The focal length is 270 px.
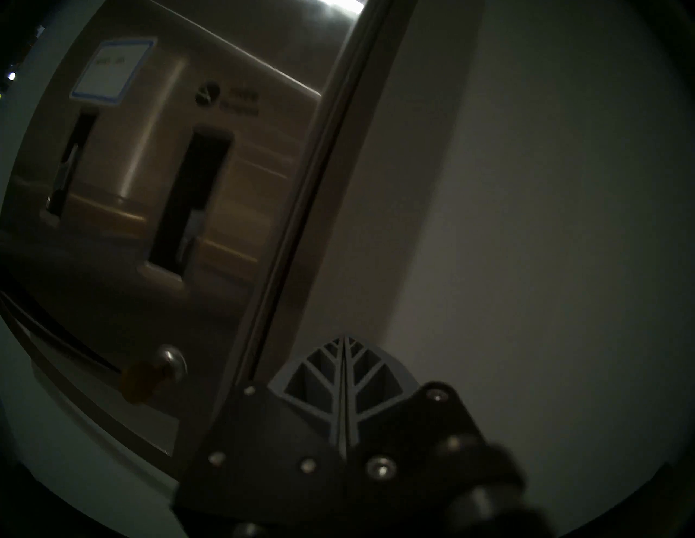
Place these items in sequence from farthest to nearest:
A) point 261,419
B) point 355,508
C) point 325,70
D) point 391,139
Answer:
point 391,139
point 325,70
point 261,419
point 355,508

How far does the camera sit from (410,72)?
0.798 ft

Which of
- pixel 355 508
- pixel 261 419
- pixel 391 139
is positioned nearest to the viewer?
pixel 355 508

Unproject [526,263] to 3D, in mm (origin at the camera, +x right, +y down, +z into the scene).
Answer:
(187, -3, 253)

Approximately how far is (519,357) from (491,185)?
0.179 metres

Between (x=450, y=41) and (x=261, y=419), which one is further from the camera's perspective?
(x=450, y=41)

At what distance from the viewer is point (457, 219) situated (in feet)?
0.808

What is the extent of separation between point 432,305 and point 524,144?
0.200 meters

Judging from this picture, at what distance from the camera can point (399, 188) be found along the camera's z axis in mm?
242

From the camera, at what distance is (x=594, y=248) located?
9.79 inches

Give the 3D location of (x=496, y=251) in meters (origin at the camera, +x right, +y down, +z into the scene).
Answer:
(0.152, -0.015, 0.250)

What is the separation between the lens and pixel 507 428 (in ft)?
0.823

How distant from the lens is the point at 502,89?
0.253 metres

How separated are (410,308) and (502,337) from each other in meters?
0.104

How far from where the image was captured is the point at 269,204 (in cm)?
19.2

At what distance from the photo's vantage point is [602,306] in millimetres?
247

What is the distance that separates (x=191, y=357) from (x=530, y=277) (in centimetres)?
31.8

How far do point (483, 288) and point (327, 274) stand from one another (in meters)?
0.152

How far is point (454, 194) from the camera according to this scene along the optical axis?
0.246 m

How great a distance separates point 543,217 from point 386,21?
26.6 cm

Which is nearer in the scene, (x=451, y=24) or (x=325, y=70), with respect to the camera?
(x=325, y=70)

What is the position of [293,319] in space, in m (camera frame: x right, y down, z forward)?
(-0.044, 0.046, 0.230)

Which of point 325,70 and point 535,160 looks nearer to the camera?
point 325,70
